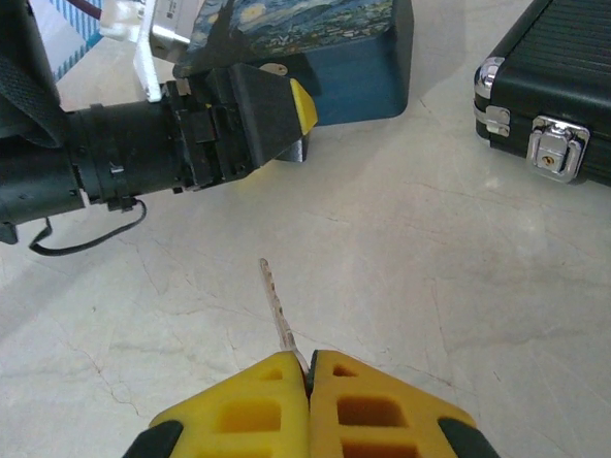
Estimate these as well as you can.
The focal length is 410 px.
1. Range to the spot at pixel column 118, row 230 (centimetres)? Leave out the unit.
35.7
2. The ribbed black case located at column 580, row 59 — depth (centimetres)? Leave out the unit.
19.6
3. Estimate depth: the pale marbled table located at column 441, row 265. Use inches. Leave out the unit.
9.4
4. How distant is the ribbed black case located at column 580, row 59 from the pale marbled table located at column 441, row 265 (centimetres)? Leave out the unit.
12.5
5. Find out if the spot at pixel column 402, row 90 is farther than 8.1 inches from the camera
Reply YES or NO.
YES
